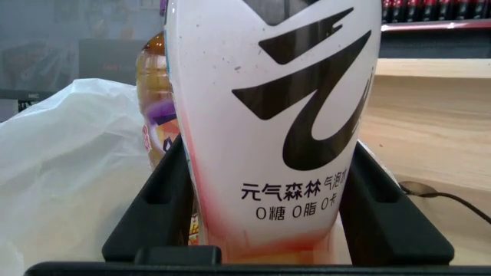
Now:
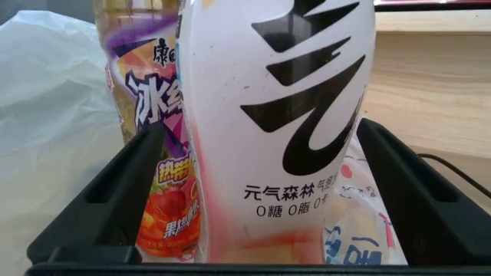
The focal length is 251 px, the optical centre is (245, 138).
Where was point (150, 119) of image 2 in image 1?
hidden
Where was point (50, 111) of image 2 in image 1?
[87, 159]
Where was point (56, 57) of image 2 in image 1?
[97, 114]
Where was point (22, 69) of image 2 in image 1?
[69, 128]
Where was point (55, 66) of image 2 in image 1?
[96, 122]
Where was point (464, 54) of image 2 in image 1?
[478, 93]
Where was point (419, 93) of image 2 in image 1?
[434, 128]
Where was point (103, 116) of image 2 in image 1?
[133, 160]
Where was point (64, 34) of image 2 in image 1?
[106, 96]
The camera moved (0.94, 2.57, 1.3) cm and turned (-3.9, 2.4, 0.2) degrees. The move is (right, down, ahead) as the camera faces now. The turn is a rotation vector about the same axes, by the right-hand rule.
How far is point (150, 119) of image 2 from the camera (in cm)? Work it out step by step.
Same point in image 1: hidden, so can't triangulate
Depth ≈ 14.5 cm
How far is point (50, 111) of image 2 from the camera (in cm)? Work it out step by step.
Same point in image 1: (87, 159)
Lens distortion: small
Without the rotation = (87, 159) rotated by (3.9, -2.4, -0.2) degrees = (73, 143)
Shift in y = 143 - 111 = 32 px
Pixels from centre = 143 - 138 = 5 px
Depth = (focal length · move down - pixels from centre · move ahead) / shift = (251 · 2.57 - 5 · 1.3) / 32 = (645.07 - 6.5) / 32 = 638.57 / 32 = 20.0 cm
